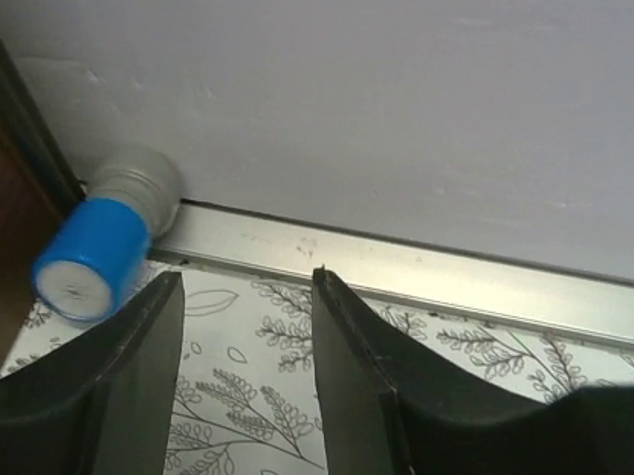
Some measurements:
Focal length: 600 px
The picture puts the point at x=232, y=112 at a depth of 8 in.
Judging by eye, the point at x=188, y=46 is 7 in from the camera.
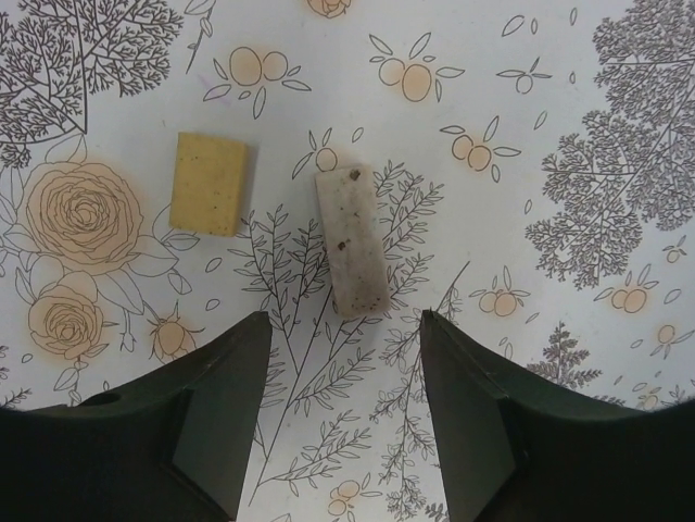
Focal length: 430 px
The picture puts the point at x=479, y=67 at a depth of 6 in.
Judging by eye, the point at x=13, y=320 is 6 in from the camera.
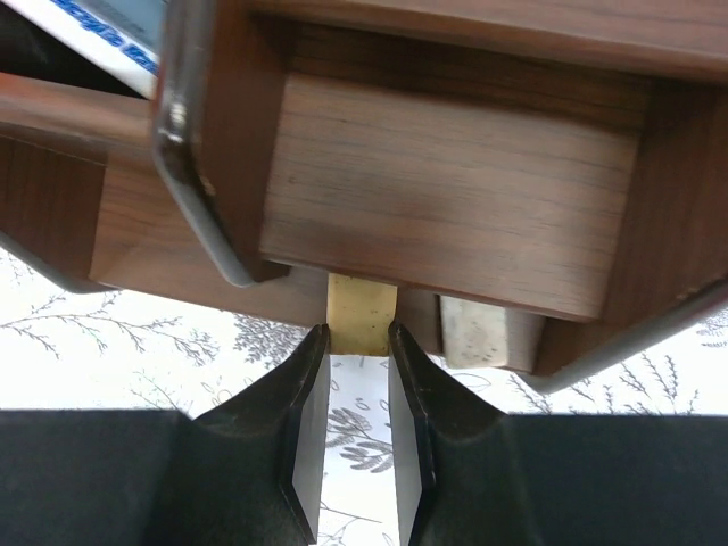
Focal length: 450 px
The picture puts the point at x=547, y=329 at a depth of 6 in.
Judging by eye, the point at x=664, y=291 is 3 in from the camera.
